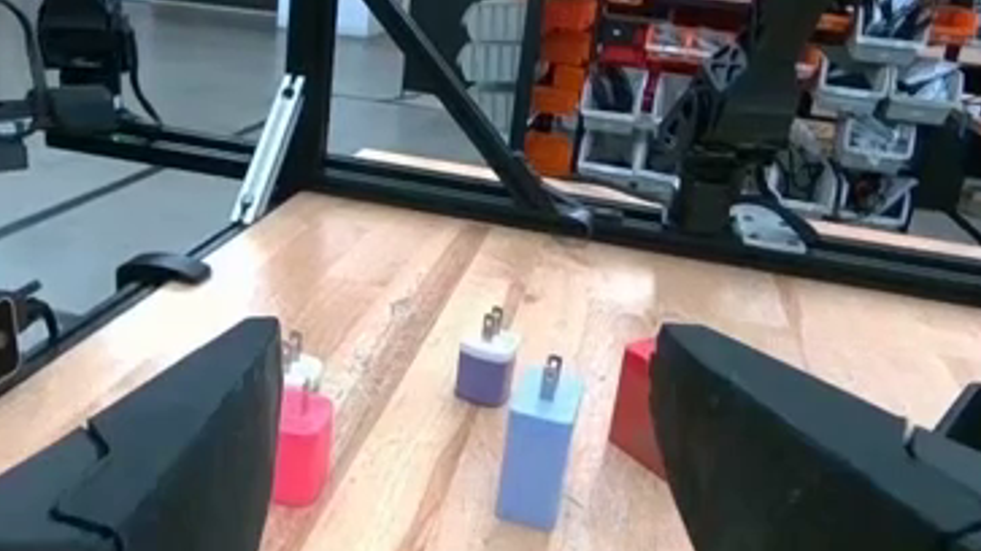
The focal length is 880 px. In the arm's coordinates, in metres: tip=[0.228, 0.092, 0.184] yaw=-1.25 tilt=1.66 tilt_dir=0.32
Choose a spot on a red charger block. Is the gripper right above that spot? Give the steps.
Red charger block: at (309, 414)
Spot straight below the gripper: below the picture
Error right in the picture ≈ -0.027 m
Error up in the picture ≈ 0.250 m
Picture right, in the arm's axes = (cos(yaw), sin(yaw)) = (cos(-1.25), sin(-1.25)) = (0.315, -0.949)
Picture up, in the arm's axes = (-sin(yaw), cos(yaw)) = (0.949, 0.315)
Move = error right × picture right + error up × picture up = -0.027 × (0.315, -0.949) + 0.250 × (0.949, 0.315) = (0.229, 0.104) m
New position = tip + move = (0.228, 0.092) + (0.229, 0.104) = (0.457, 0.196) m
Length of the move = √(0.229² + 0.104²) = 0.252 m
Lined up (within 0.02 m)? 0.252 ≥ 0.02, so no
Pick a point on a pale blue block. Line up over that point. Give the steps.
Pale blue block: at (544, 417)
Spot straight below the gripper: below the picture
Error right in the picture ≈ 0.073 m
Error up in the picture ≈ 0.235 m
Picture right, in the arm's axes = (cos(yaw), sin(yaw)) = (cos(-1.25), sin(-1.25)) = (0.315, -0.949)
Picture up, in the arm's axes = (-sin(yaw), cos(yaw)) = (0.949, 0.315)
Move = error right × picture right + error up × picture up = 0.073 × (0.315, -0.949) + 0.235 × (0.949, 0.315) = (0.246, 0.005) m
New position = tip + move = (0.228, 0.092) + (0.246, 0.005) = (0.474, 0.097) m
Length of the move = √(0.246² + 0.005²) = 0.246 m
Already lined up (within 0.02 m)? 0.246 ≥ 0.02, so no
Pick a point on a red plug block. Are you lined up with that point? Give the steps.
Red plug block: at (628, 441)
Spot straight below the gripper: below the picture
Error right in the picture ≈ 0.134 m
Error up in the picture ≈ 0.298 m
Picture right, in the arm's axes = (cos(yaw), sin(yaw)) = (cos(-1.25), sin(-1.25)) = (0.315, -0.949)
Picture up, in the arm's axes = (-sin(yaw), cos(yaw)) = (0.949, 0.315)
Move = error right × picture right + error up × picture up = 0.134 × (0.315, -0.949) + 0.298 × (0.949, 0.315) = (0.325, -0.033) m
New position = tip + move = (0.228, 0.092) + (0.325, -0.033) = (0.553, 0.059) m
Length of the move = √(0.325² + (-0.033)²) = 0.327 m
Lined up (within 0.02 m)? 0.327 ≥ 0.02, so no
